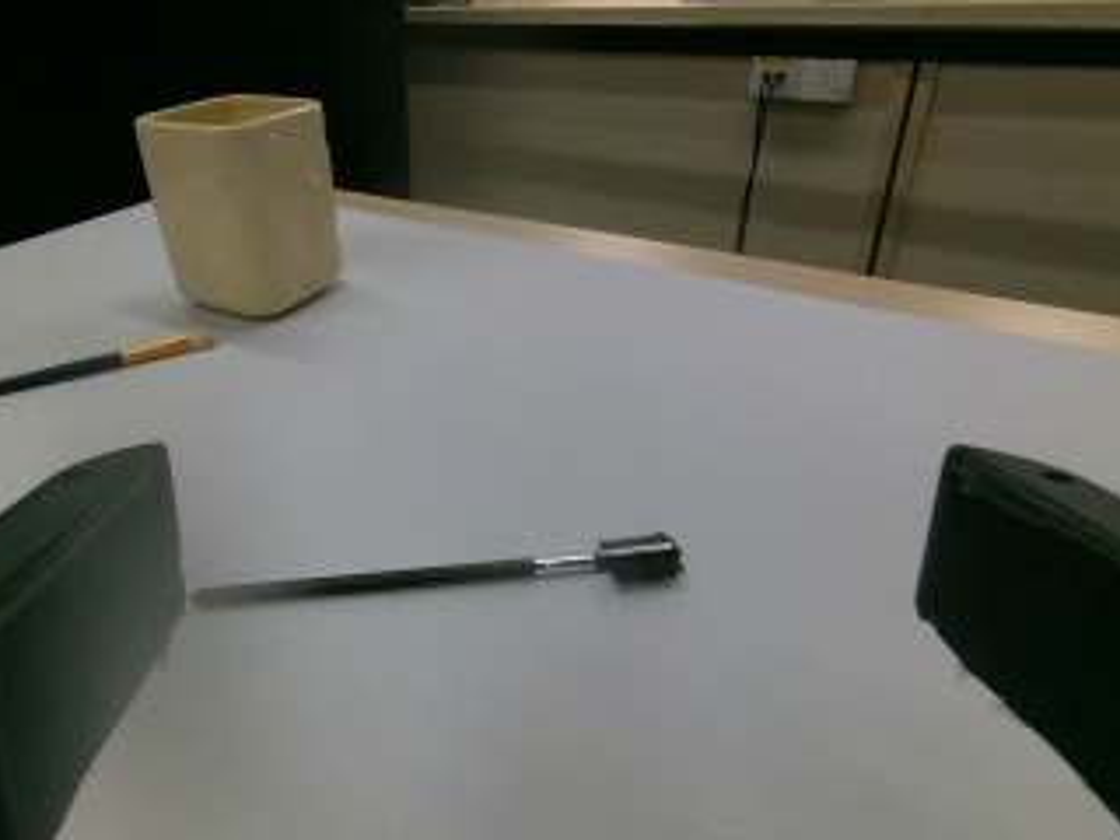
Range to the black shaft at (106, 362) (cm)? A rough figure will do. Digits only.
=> 40
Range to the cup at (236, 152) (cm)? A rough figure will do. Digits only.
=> 39
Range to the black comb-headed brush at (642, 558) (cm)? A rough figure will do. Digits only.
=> 25
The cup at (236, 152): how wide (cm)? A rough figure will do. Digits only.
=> 10
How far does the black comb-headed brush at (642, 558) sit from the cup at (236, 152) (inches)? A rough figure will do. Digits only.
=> 11
